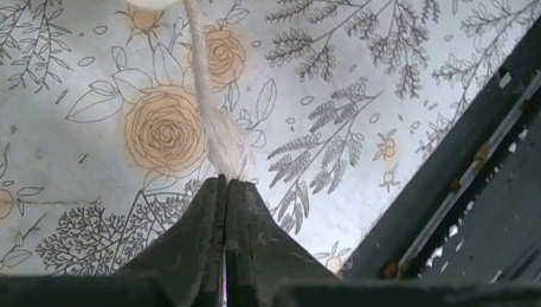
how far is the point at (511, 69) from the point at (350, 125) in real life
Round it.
11 cm
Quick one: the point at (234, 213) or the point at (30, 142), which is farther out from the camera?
The point at (30, 142)
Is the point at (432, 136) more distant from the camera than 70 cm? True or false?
False
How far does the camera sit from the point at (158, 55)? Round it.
23 cm
